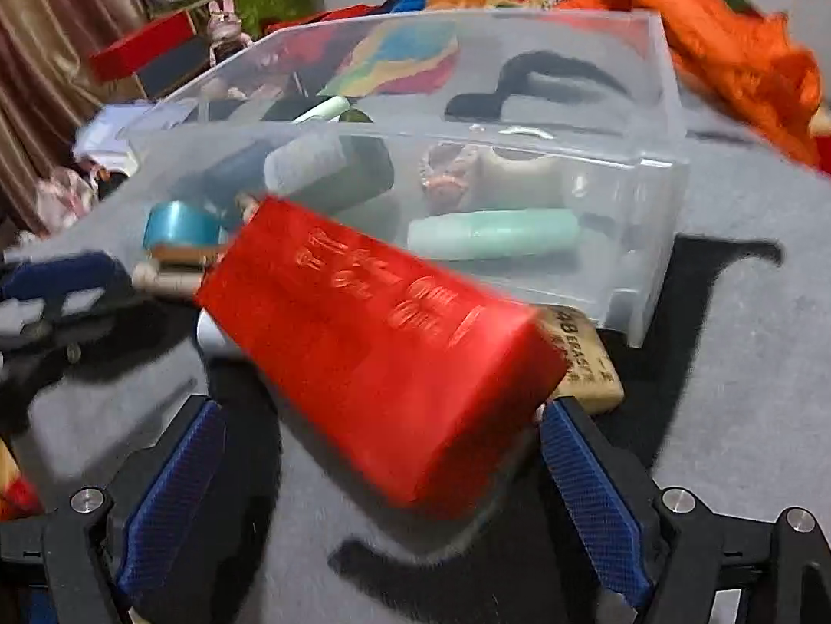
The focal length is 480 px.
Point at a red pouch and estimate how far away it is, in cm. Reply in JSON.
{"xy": [415, 368], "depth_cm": 10.4}
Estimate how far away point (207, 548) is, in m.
0.12
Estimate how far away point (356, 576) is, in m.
0.11
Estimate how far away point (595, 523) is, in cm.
7.5
